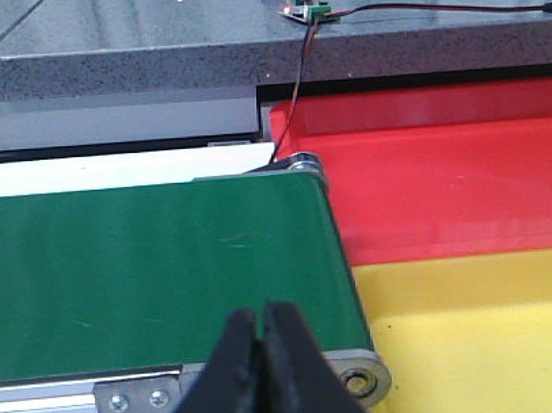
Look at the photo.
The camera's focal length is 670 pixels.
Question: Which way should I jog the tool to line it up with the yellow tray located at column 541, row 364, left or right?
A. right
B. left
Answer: A. right

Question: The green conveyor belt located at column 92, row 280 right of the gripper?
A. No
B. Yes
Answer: A. No

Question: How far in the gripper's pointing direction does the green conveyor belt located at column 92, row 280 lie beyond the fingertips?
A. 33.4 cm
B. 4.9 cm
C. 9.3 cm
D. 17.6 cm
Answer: D. 17.6 cm

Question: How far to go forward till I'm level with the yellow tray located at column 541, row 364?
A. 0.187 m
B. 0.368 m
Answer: A. 0.187 m

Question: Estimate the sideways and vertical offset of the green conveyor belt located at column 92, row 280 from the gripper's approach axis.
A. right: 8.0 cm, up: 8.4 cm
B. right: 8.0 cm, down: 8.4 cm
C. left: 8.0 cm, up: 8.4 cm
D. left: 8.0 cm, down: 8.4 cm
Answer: D. left: 8.0 cm, down: 8.4 cm

